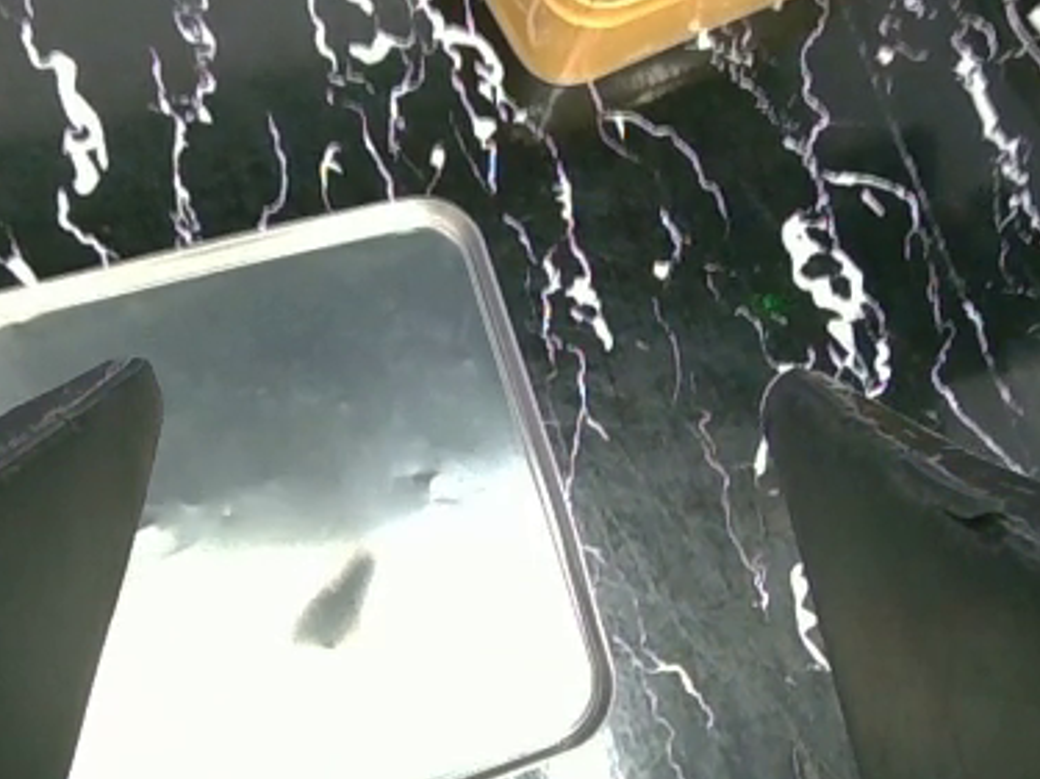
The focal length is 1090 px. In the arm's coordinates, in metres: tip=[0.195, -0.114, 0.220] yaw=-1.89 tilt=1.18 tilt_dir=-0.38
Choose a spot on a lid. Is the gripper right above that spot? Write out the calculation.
Lid: pixel (353, 630)
Going straight down, the gripper lands at: (370, 513)
Offset right in the image ~ -0.004 m
Offset up in the image ~ -0.036 m
Image right, in the arm's axes = (cos(yaw), sin(yaw)) = (cos(-1.89), sin(-1.89)) = (-0.314, -0.949)
Image up, in the arm's axes = (-sin(yaw), cos(yaw)) = (0.949, -0.314)
Move = offset right * image right + offset up * image up = -0.004 * (-0.314, -0.949) + (-0.036) * (0.949, -0.314) = (-0.033, 0.015) m
New position = tip + move = (0.195, -0.114) + (-0.033, 0.015) = (0.162, -0.099) m
Length of the move = sqrt((-0.033)**2 + 0.015**2) = 0.036 m
Lined up (within 0.02 m)? 0.036 >= 0.02, so no
